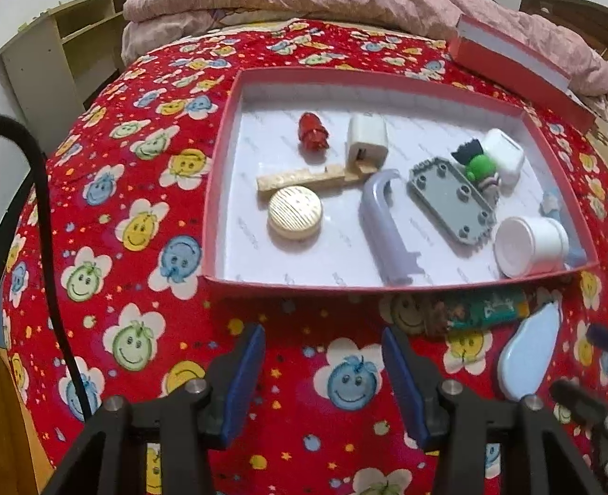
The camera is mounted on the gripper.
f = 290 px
Find the depth of the point at column 448, row 158.
=> The camera is 20.2 centimetres from the point at column 448, row 158.
how much farther is the point at column 227, row 23 compared to the point at column 347, row 182
=> 35.0 centimetres behind.
What's the z-distance of the point at column 361, row 342 from the camera?
=> Roughly 14.4 centimetres from the viewpoint.
Checking: how far is the point at column 128, row 279 from my camera right now?
=> I'd estimate 15.3 centimetres.
